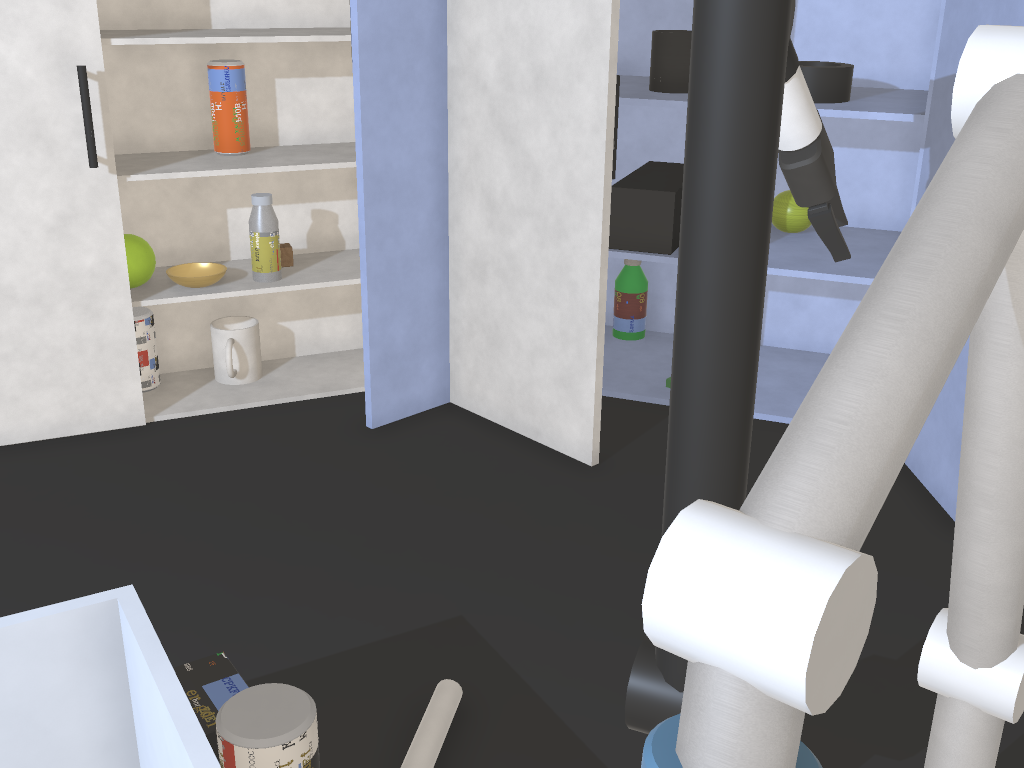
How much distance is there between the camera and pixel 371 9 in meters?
1.389

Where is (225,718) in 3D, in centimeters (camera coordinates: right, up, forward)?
(-21.2, -24.8, 81.2)

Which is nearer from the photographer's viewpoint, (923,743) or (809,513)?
(809,513)

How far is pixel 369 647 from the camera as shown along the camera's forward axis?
1.086 m

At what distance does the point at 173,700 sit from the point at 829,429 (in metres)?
0.434

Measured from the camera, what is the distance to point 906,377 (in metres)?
0.444

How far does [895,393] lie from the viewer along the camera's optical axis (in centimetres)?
43.9

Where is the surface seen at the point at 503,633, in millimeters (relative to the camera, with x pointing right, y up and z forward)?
(-9, -253, 1111)

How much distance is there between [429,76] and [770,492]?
117.5cm

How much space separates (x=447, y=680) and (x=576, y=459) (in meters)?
0.545

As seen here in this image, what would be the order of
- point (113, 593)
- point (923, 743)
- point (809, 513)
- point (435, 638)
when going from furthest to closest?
point (435, 638), point (923, 743), point (113, 593), point (809, 513)

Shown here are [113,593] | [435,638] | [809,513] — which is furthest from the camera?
[435,638]

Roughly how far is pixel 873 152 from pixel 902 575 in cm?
80.2

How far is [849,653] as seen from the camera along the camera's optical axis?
0.410m

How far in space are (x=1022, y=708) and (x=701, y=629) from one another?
1.661ft

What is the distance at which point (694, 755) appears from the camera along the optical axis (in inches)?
16.69

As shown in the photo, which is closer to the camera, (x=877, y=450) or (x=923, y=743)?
(x=877, y=450)

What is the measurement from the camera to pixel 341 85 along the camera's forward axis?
5.664ft

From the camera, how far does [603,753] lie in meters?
0.945

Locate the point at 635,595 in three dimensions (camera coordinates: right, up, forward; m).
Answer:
(0.133, -0.228, 1.181)

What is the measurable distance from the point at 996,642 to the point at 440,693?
46.8 centimetres

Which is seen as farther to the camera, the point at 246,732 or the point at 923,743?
the point at 923,743

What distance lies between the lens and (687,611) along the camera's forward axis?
1.322 ft
